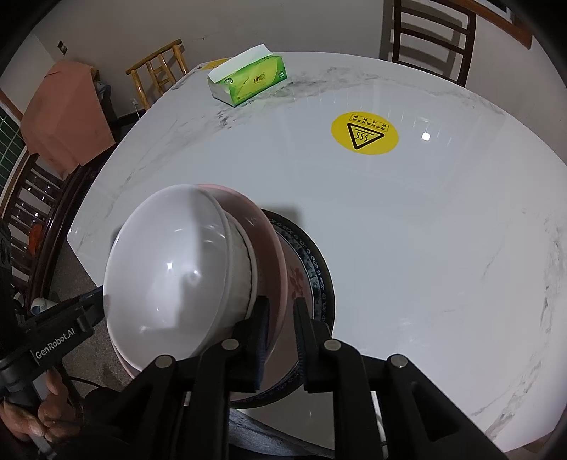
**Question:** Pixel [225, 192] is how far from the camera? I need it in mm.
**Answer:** 133 millimeters

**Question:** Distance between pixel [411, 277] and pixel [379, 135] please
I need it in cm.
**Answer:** 19.9 centimeters

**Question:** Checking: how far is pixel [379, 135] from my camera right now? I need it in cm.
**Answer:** 25.5 centimeters

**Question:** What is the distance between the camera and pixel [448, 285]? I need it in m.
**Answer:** 0.174 meters

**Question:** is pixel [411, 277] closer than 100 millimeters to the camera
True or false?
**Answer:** false

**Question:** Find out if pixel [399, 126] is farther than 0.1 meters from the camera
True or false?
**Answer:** true

